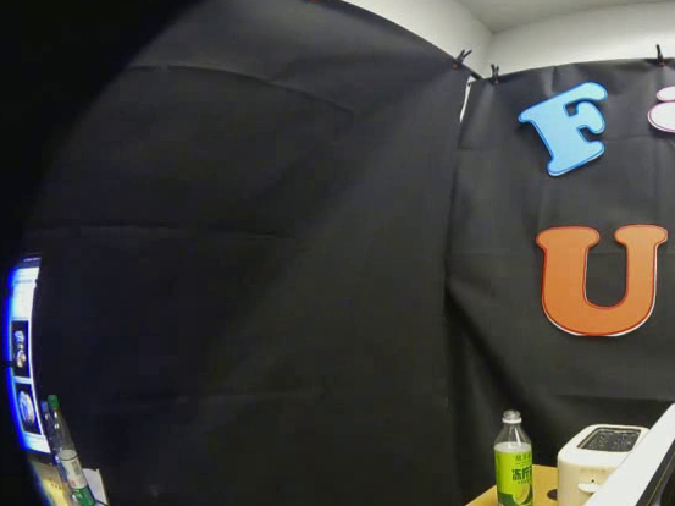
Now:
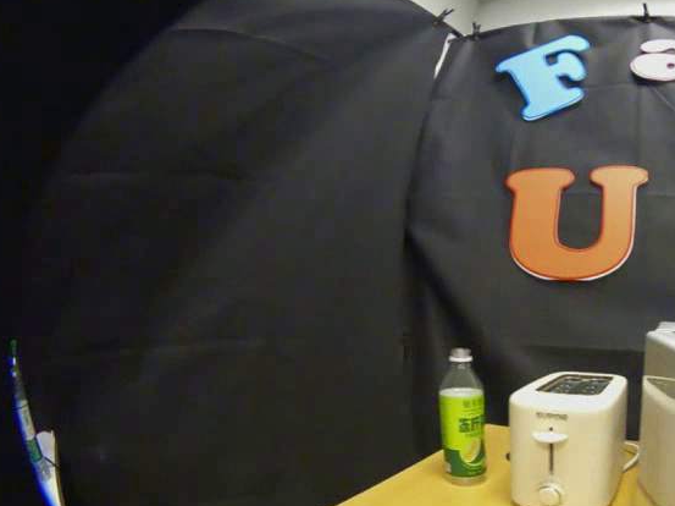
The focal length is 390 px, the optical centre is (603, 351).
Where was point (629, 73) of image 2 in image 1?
[647, 125]
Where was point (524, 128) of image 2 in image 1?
[550, 184]
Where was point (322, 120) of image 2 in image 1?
[356, 177]
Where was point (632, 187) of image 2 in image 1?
[653, 247]
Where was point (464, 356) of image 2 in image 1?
[514, 418]
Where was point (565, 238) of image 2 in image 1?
[593, 297]
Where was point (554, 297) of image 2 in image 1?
[584, 351]
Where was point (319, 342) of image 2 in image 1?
[368, 392]
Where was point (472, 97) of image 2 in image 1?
[498, 147]
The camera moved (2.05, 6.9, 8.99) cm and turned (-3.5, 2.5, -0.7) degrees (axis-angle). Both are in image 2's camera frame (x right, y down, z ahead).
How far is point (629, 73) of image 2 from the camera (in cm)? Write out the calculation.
In image 1: (647, 125)
Lens distortion: too large to triangulate
Estimated depth ≈ 77.6 cm
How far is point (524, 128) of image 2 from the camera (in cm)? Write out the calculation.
In image 1: (550, 184)
Lens distortion: too large to triangulate
Estimated depth ≈ 79.3 cm
